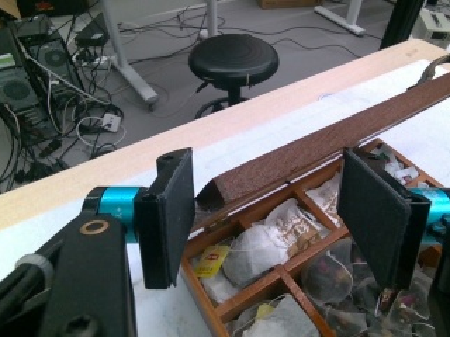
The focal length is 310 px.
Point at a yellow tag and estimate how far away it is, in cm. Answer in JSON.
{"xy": [208, 266], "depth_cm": 25.3}
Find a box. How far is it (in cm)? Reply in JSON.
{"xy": [280, 281], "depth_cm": 24.0}
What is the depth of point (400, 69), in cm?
55.4
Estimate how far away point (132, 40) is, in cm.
202.1
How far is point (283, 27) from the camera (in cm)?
216.9
